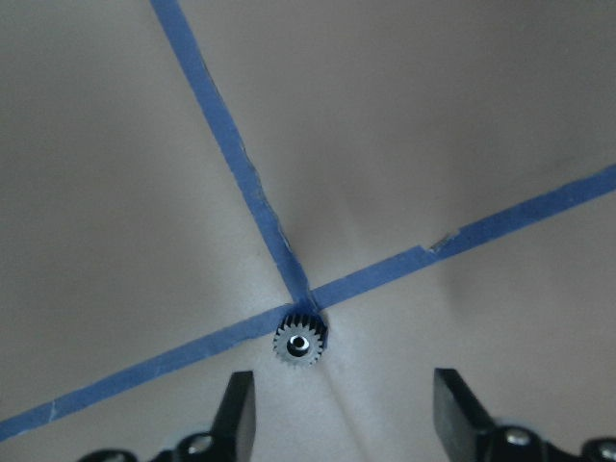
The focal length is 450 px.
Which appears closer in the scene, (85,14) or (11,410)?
(85,14)

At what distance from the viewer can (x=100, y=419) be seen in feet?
0.72

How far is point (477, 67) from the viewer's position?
172 millimetres

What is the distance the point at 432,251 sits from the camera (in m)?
0.19

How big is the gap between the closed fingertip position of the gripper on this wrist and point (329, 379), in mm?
45

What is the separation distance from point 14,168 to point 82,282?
58mm

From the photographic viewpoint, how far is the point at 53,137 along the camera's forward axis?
0.19 m

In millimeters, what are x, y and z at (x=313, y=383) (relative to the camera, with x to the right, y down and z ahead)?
(1, 70, 205)

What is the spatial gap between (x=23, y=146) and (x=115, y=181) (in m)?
0.04

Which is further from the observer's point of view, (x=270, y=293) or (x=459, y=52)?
(x=270, y=293)

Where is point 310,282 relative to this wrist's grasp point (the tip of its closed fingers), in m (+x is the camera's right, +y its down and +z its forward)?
(-0.012, -0.035, 0.035)

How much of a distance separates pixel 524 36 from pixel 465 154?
48 mm

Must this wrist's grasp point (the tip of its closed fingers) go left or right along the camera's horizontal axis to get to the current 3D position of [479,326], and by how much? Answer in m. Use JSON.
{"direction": "right", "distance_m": 0.061}

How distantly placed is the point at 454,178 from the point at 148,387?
0.17 m

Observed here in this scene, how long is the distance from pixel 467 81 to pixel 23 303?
8.62 inches

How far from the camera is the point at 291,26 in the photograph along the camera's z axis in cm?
17.4

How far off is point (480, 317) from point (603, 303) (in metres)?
0.05

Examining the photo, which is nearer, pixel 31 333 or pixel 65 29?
pixel 65 29

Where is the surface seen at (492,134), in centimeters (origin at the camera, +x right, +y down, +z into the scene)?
(7.2, -3.8, 17.6)

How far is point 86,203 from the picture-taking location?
0.645 feet

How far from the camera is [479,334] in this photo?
0.635ft

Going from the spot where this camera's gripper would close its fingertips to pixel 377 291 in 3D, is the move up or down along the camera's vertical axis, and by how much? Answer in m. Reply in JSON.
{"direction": "up", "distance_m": 0.032}

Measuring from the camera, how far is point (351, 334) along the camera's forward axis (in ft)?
0.65

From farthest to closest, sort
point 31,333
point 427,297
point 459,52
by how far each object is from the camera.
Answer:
point 31,333 → point 427,297 → point 459,52

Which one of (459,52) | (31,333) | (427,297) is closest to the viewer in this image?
(459,52)

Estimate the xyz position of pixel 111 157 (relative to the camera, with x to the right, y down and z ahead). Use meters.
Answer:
(-0.085, -0.031, 0.191)

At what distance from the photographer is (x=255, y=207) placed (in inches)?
7.49
